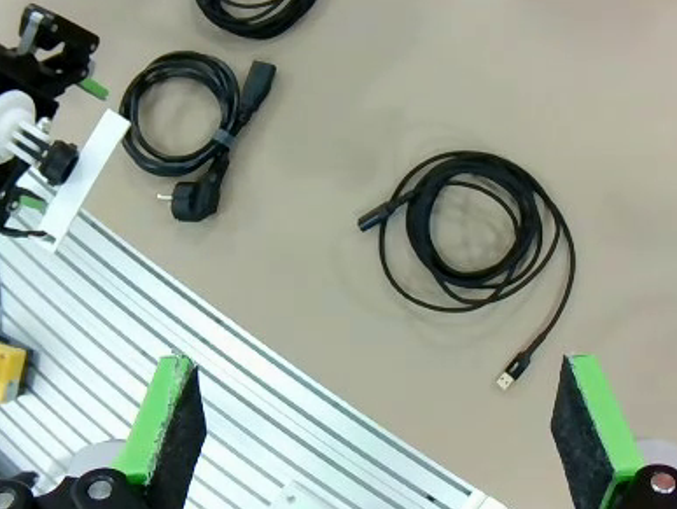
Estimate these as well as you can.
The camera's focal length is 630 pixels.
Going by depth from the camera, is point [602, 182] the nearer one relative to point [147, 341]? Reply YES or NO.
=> YES
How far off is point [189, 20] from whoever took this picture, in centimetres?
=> approx. 59.3 cm
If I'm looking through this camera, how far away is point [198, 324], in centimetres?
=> approx. 73.7 cm
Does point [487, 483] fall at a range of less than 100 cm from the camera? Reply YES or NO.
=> YES
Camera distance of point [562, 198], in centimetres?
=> approx. 53.4 cm
